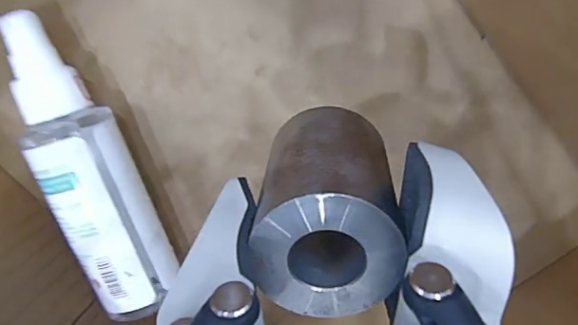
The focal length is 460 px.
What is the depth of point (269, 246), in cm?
10.5
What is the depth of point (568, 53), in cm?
12.8
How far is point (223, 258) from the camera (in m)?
0.10
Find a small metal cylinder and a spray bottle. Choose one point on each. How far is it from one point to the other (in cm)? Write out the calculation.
Small metal cylinder: pixel (326, 243), depth ≈ 10.9 cm
Spray bottle: pixel (73, 145), depth ≈ 18.7 cm
Gap across the image ≈ 10.8 cm
Depth gap = 18.7 − 10.9 = 7.8 cm
Straight-line distance = √(gap across the image² + depth gap²) = √(10.8² + 7.8²) = 13.3 cm
